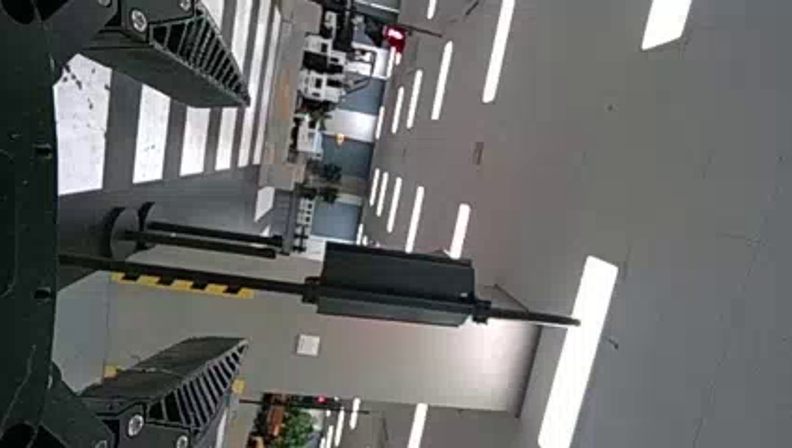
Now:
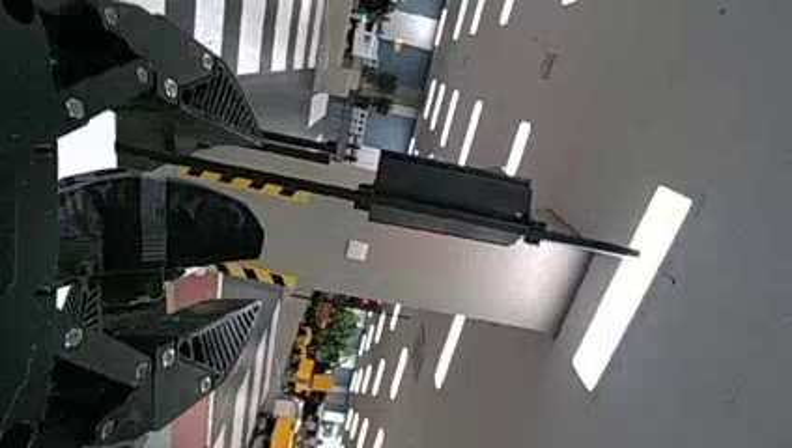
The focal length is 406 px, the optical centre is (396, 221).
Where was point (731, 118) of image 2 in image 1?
[634, 193]
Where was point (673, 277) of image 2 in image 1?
[615, 341]
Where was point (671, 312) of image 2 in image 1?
[620, 377]
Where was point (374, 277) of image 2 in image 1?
[328, 371]
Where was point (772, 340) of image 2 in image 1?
[709, 395]
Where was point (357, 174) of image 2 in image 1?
[304, 266]
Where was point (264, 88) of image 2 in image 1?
[208, 186]
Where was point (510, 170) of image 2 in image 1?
[454, 251]
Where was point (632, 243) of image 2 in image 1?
[573, 313]
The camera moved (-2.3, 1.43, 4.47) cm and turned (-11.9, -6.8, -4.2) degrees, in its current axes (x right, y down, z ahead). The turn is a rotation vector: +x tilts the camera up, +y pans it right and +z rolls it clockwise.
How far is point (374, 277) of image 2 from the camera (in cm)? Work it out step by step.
Match in image 1: (328, 371)
Lens distortion: small
With the camera's turn undone = (328, 371) rotated by (11.9, 6.8, 4.2) degrees = (372, 276)
Disparity in x = 372 - 374 = -2 px, too small to triangulate
Estimated depth: about 259.4 cm
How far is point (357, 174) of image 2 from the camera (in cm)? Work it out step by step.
Match in image 1: (304, 266)
Lens distortion: small
With the camera's turn undone = (304, 266) rotated by (11.9, 6.8, 4.2) degrees = (354, 176)
Disparity in x = 354 - 357 = -3 px, too small to triangulate
Estimated depth: about 263.5 cm
